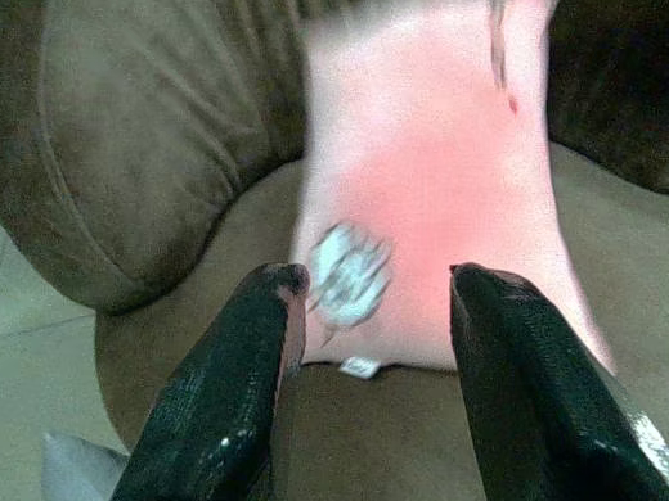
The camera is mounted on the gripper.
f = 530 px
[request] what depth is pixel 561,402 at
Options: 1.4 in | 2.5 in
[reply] 2.5 in
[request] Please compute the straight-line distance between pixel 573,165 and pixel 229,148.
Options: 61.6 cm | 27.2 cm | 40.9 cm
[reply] 40.9 cm
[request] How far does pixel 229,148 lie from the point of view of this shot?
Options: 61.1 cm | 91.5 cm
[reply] 61.1 cm
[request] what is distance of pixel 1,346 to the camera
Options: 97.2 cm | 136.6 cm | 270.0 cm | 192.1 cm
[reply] 97.2 cm
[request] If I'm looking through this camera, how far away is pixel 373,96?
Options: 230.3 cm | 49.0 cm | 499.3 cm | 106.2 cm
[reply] 49.0 cm
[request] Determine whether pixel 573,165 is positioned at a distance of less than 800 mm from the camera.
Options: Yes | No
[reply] Yes
